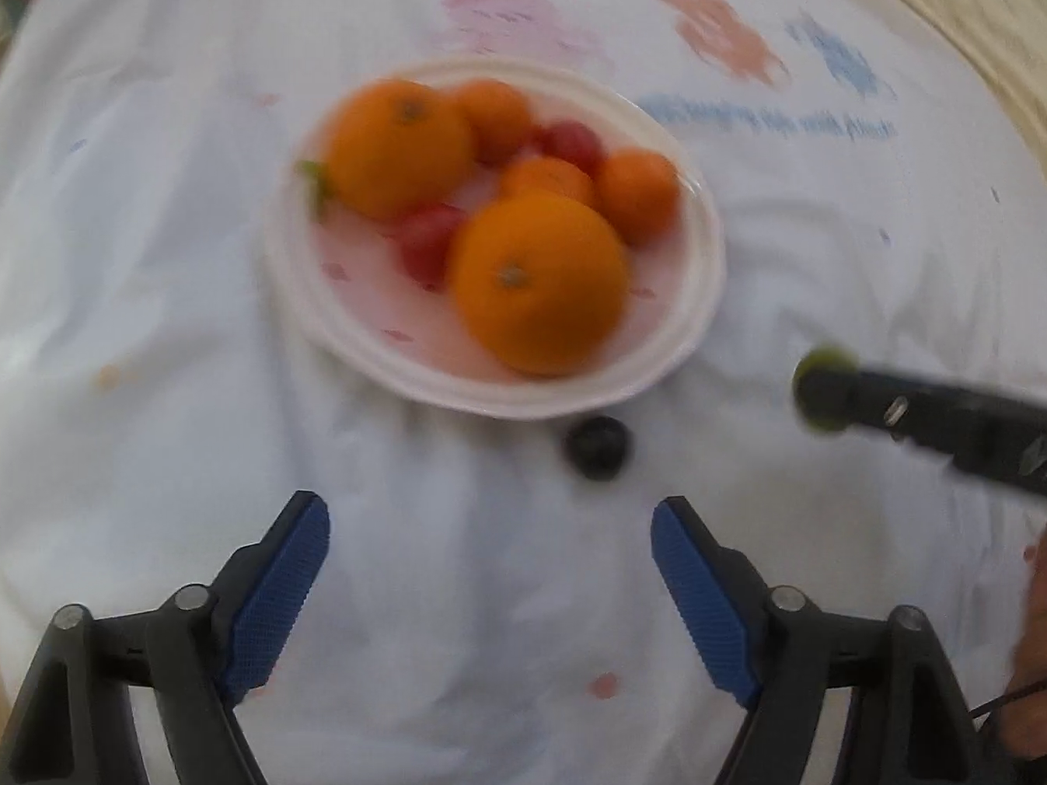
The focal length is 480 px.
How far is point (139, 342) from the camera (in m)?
0.150
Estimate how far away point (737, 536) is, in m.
0.169
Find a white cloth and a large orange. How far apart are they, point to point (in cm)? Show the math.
White cloth: at (142, 409), depth: about 14.6 cm
Large orange: at (539, 268), depth: about 14.4 cm
Gap across the image: about 15.3 cm
Depth gap = 14.6 - 14.4 = 0.2 cm
Straight-line distance = sqrt(gap across the image^2 + depth gap^2) = sqrt(15.3^2 + 0.2^2) = 15.3 cm
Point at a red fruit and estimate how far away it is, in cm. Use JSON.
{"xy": [423, 233], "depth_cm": 17.7}
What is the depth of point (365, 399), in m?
0.169
